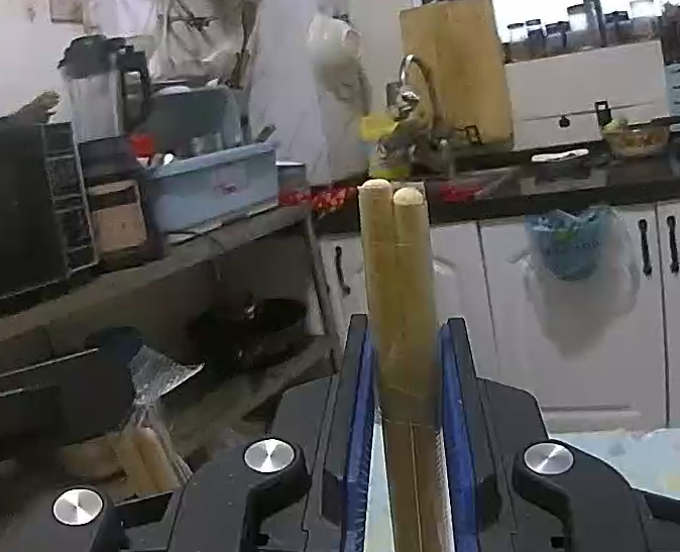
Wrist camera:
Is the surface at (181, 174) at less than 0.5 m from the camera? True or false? false
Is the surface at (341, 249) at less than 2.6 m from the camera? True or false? true
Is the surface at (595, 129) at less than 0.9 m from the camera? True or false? false
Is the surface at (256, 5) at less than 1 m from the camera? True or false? false
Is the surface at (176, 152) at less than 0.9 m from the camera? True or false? false
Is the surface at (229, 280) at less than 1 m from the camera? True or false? false
